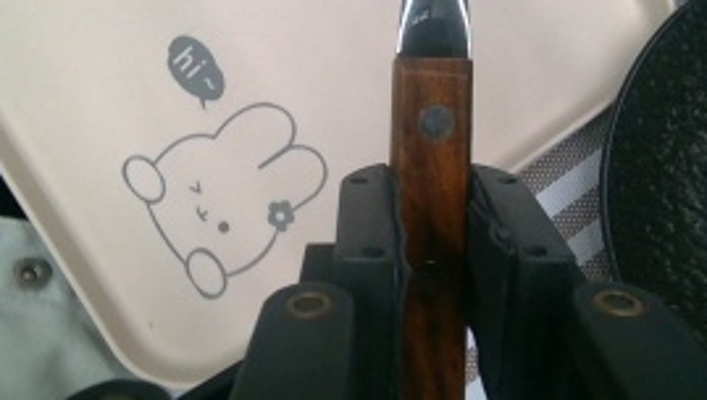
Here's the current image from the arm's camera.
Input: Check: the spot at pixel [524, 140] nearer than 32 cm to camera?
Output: Yes.
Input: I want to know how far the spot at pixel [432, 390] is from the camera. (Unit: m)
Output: 0.092 m.
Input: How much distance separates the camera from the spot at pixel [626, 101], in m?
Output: 0.215 m.
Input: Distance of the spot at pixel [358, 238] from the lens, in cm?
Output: 7.8 cm.
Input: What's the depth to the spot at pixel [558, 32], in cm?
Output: 23.9 cm.
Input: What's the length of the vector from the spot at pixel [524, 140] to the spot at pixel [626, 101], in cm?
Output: 4.2 cm.
